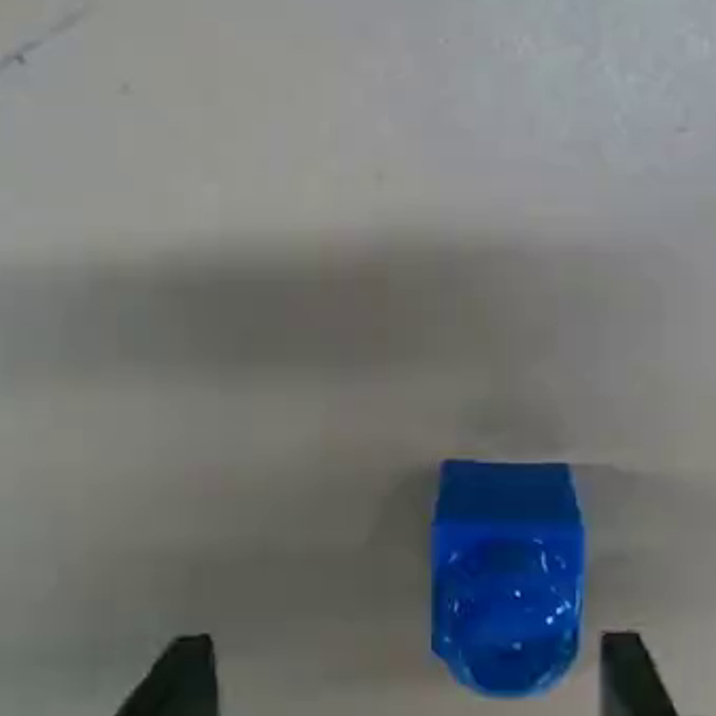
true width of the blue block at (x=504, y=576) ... 0.030 m
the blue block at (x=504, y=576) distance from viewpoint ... 0.157 m
